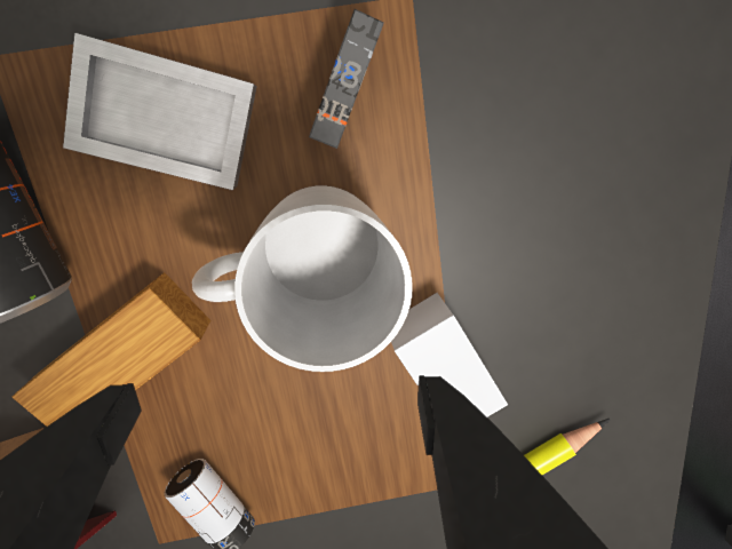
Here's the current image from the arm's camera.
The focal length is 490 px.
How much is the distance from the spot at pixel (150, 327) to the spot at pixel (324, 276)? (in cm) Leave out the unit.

10.8

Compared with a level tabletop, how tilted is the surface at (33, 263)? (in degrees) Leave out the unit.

71

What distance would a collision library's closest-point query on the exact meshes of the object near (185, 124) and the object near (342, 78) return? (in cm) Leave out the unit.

3.6

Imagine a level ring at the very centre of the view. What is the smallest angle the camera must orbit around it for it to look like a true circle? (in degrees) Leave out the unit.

18

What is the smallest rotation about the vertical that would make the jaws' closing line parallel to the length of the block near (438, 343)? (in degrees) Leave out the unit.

59

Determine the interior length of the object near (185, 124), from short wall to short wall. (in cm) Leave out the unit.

7.6

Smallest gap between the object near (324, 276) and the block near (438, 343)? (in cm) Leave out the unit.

3.1

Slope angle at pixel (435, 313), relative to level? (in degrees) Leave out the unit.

90

